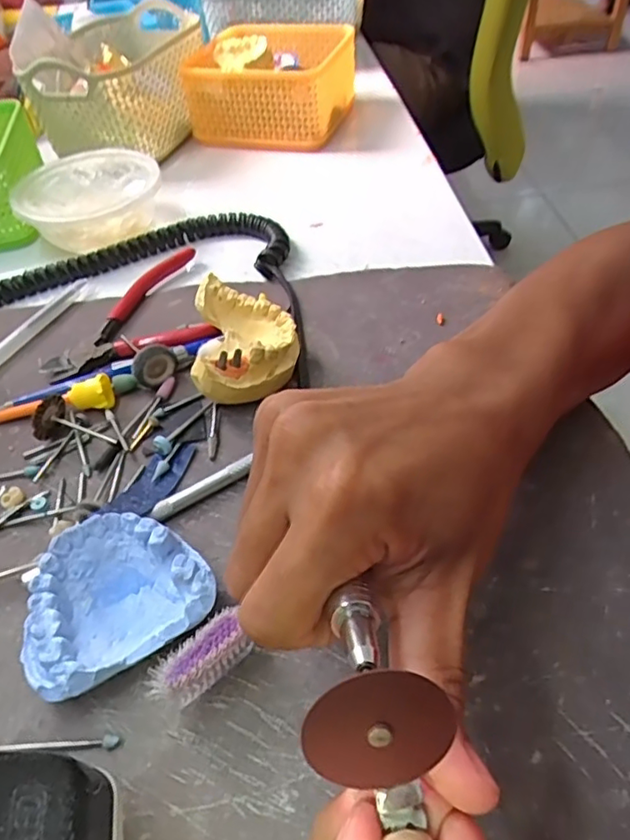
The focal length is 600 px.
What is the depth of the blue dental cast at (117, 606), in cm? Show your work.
Edge pixels: (24, 676), (207, 562)
Physical size ≈ 8.3 cm
Size in pixels = √((207 - 24)² + (676 - 562)²) = 216 px
Depth = focal length × physical size / size in pixels = 600 × 8.3 / 216 = 23.1 cm
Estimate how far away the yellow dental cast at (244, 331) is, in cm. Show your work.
Edge pixels: (216, 276), (217, 404)
Physical size ≈ 6.9 cm
Size in pixels = √((217 - 216)² + (404 - 276)²) = 128 px
Depth = focal length × physical size / size in pixels = 600 × 6.9 / 128 = 32.3 cm
